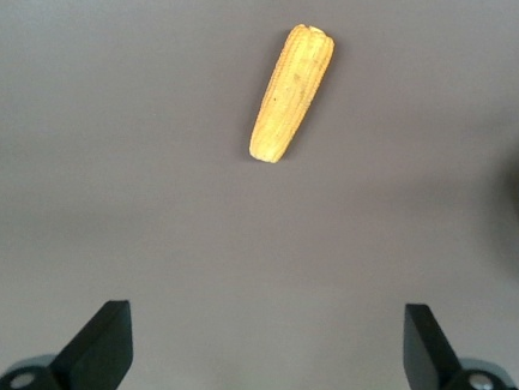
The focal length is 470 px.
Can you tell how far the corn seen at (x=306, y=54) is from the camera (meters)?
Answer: The corn seen at (x=306, y=54) is at a depth of 0.483m.
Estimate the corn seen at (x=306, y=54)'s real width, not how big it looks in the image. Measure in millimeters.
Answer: The physical width of the corn seen at (x=306, y=54) comes out to 49mm.
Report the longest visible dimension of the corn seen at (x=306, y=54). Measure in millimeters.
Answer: Lengthwise, the corn seen at (x=306, y=54) comes in at around 155mm.
